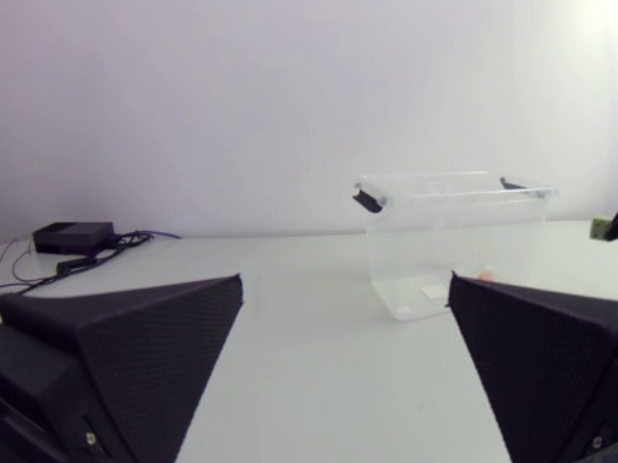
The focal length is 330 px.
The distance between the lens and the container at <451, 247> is thirty-nine centimetres.
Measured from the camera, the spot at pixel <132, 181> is seventy-nine centimetres away.
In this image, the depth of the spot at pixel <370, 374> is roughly thirty-three centimetres.
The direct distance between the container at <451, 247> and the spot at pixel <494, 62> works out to sixty-one centimetres.
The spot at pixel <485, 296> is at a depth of eight centimetres.
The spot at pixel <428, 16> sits sixty-four centimetres from the camera.
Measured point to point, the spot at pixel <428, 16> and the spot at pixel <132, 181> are eighty-eight centimetres apart.
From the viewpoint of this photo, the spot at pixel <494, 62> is sixty-seven centimetres away.
